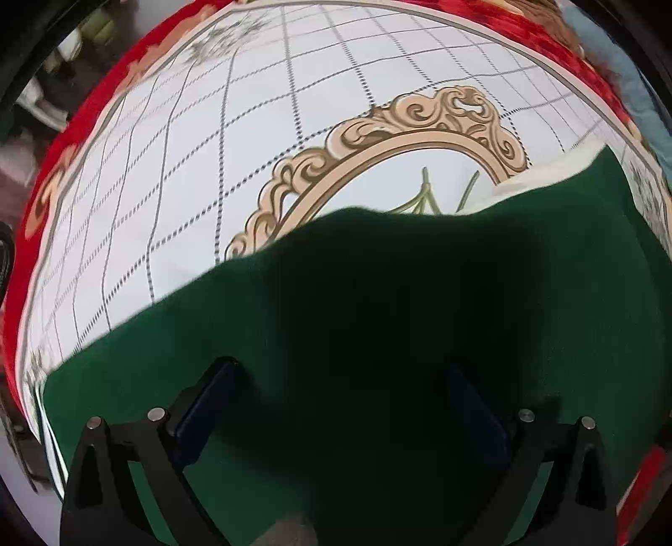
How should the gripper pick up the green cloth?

Pinch a fold or an edge of the cloth and lift it slowly, without catching the printed cover beneath it.

Estimate the distance between the camera and point (302, 481). Measure in cm. No need to be exact. Answer in JSON.

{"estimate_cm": 9}

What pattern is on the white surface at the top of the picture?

It has crossing dark lines that form a grid, plus a tan scrollwork frame design.

In terms of distance to the camera, which is greater: the large dark green garment at (378, 319) or the white checked bed cover at (189, 160)? Answer in JSON.

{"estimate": "white checked bed cover"}

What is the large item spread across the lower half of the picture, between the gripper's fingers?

A dark green piece of fabric

Estimate depth: point (185, 311). Measure in cm. No need to be exact. Answer in JSON.

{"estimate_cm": 11}

